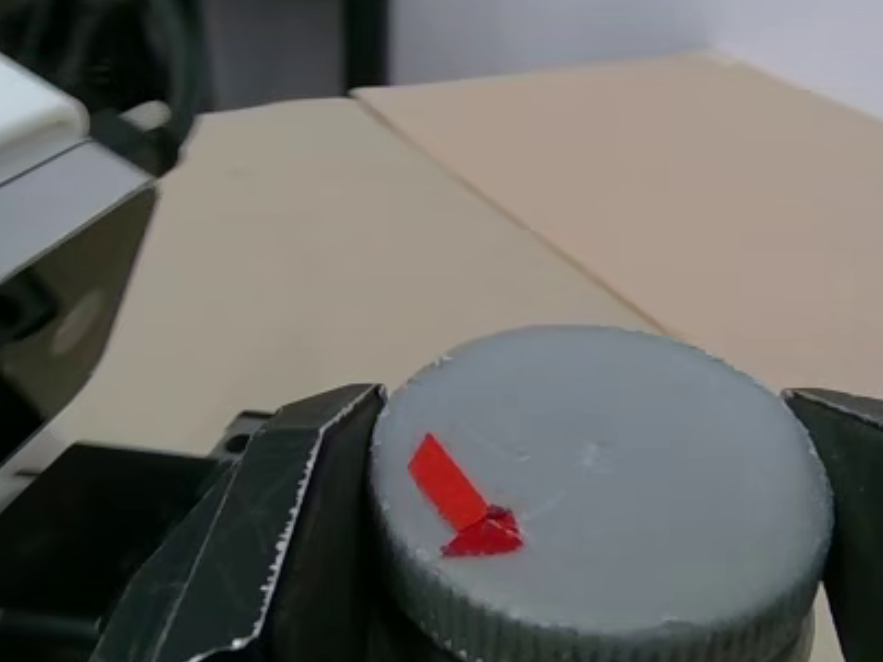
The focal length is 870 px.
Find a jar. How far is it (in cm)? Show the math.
Pixel: (605, 509)
Endpoints: (378, 523), (809, 614)
Span in the image = sqrt((809 - 378)^2 + (614 - 523)^2) = 441 px
Actual span: about 4.0 cm
Distance from the camera = focal length * actual span / span in the image = 870 * 4.0 / 441 = 7.9 cm
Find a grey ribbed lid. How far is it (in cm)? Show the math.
Pixel: (664, 487)
Endpoints: (377, 512), (831, 512)
Span in the image = 831 - 377 = 454 px
Actual span: about 4.3 cm
Distance from the camera = focal length * actual span / span in the image = 870 * 4.3 / 454 = 8.2 cm
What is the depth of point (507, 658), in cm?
7.2
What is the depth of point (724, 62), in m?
0.844
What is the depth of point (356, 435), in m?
0.086
